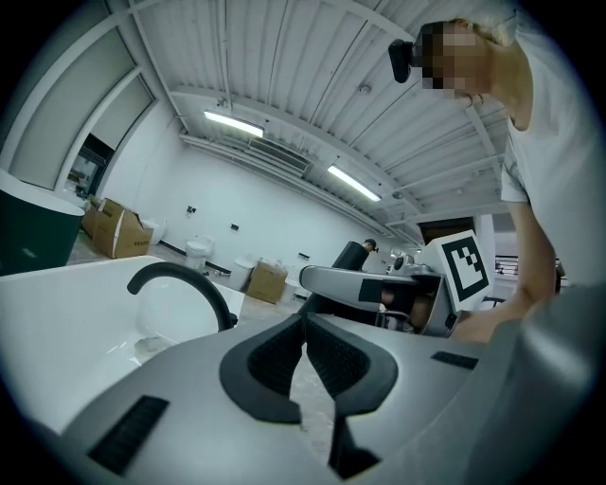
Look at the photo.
Operator: Depth to the faucet at pixel (192, 273), please. (Unit: meters)
Robot: It's 0.19 m away.
Operator: Depth to the spot at pixel (291, 254), please. (Unit: meters)
Robot: It's 3.46 m away.
Operator: Depth to the spot at pixel (177, 224), please. (Unit: meters)
Robot: It's 2.71 m away.
Operator: Depth to the spot at pixel (279, 168), please. (Unit: meters)
Robot: It's 2.92 m away.
